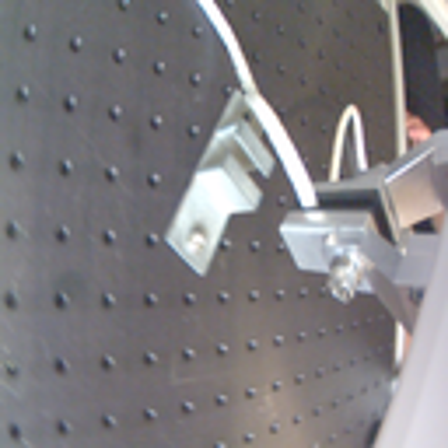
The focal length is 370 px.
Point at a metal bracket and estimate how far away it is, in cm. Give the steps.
Location: (222, 187)
Endpoints: (198, 172), (257, 202)
Size in pixels = sqrt((257 - 198)**2 + (202 - 172)**2) = 66 px
Real size ~ 3.6 cm
Depth = focal length * real size / size in pixels = 370 * 3.6 / 66 = 20.2 cm
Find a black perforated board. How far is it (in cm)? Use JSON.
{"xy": [110, 110], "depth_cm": 18.5}
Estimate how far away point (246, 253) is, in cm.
23.8
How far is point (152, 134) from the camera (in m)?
0.199
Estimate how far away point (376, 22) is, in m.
0.359
